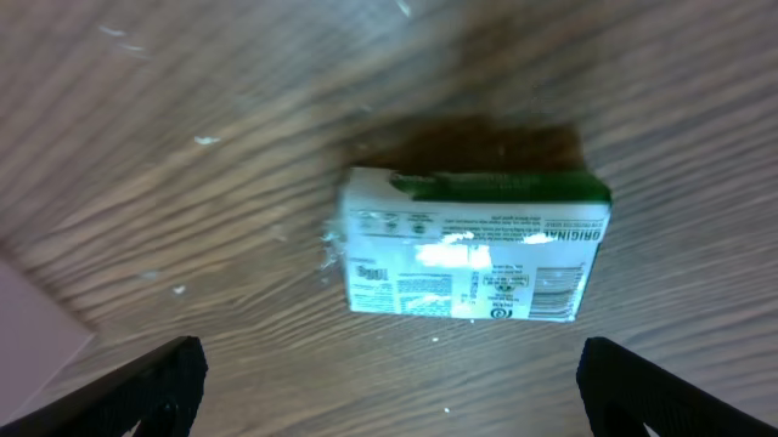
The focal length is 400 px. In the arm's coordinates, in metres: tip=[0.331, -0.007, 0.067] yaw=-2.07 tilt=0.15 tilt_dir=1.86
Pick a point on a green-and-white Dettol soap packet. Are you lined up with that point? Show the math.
Green-and-white Dettol soap packet: at (474, 243)
Spot straight below the gripper: (400, 252)
Error right in the image ~ 0.024 m
Error up in the image ~ 0.006 m
Image right, in the arm's axes = (cos(yaw), sin(yaw)) = (cos(-2.07), sin(-2.07)) = (-0.479, -0.878)
Image up, in the arm's axes = (-sin(yaw), cos(yaw)) = (0.878, -0.479)
Move = error right * image right + error up * image up = 0.024 * (-0.479, -0.878) + 0.006 * (0.878, -0.479) = (-0.006, -0.024) m
Target = tip + move = (0.331, -0.007) + (-0.006, -0.024) = (0.325, -0.031) m
Distance to move = sqrt((-0.006)**2 + (-0.024)**2) = 0.025 m
Lined up (within 0.02 m)? 0.025 >= 0.02, so no
